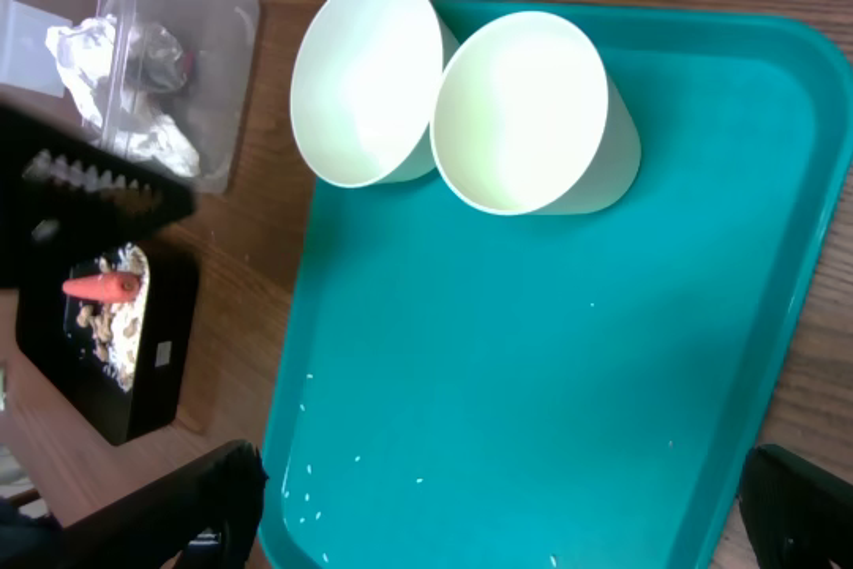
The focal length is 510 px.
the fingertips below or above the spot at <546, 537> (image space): above
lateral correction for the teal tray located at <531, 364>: right
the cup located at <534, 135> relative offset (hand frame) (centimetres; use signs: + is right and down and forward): 1.2, -4.1, 12.6
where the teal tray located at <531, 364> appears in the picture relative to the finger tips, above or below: above
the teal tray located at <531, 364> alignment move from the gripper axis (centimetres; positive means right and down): 1.6, 8.9
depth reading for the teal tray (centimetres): 28.5
